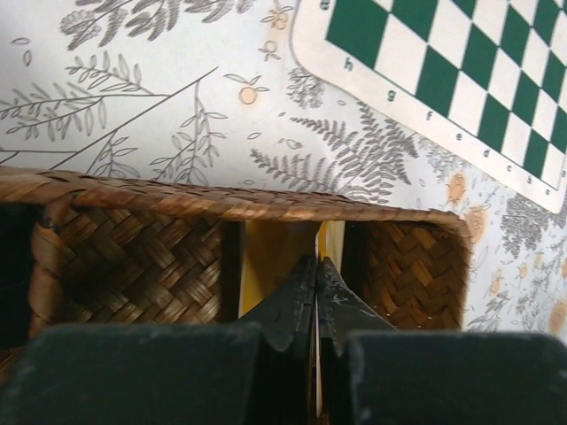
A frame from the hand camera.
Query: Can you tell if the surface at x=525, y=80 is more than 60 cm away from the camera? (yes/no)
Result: no
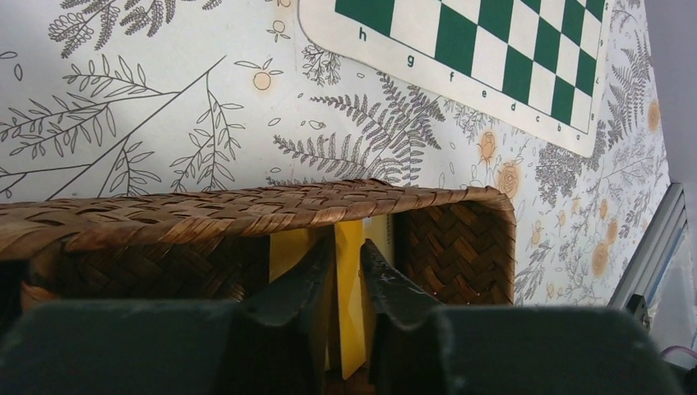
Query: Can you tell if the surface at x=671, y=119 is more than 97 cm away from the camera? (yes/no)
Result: no
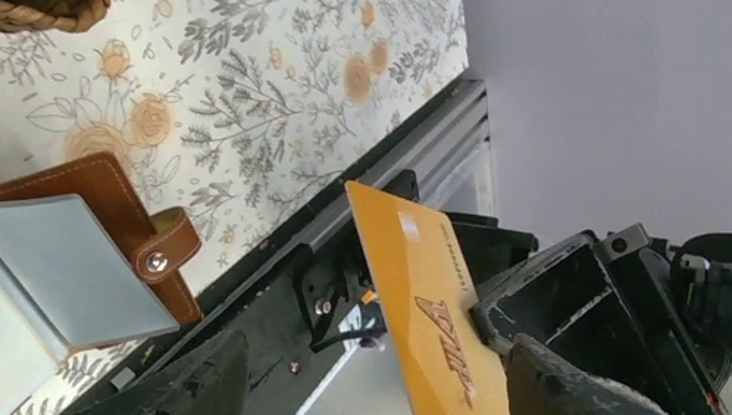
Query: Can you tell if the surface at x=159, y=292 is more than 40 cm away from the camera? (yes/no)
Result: no
